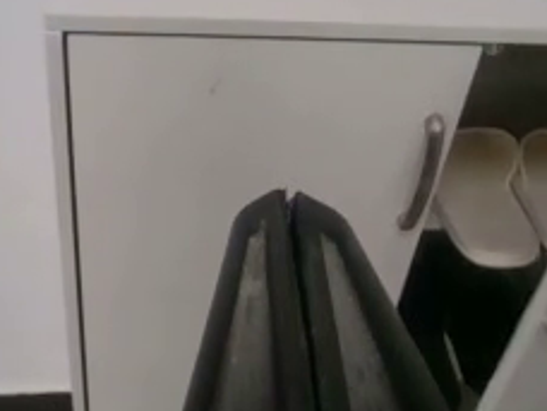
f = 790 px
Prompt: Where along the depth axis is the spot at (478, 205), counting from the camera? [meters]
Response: ~0.641 meters

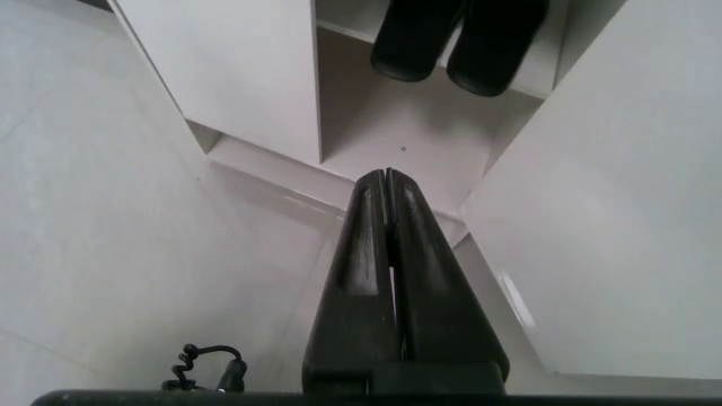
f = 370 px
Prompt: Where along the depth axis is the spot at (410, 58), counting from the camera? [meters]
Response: ~0.440 meters

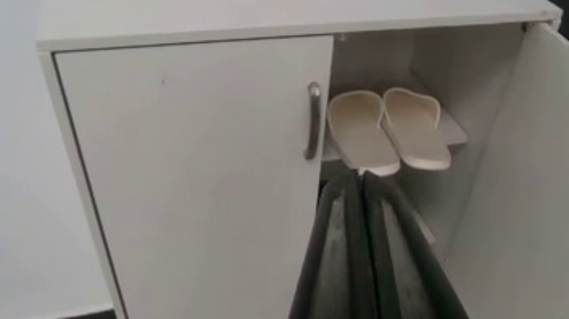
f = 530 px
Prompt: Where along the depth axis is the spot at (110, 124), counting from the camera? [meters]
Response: ~0.466 meters

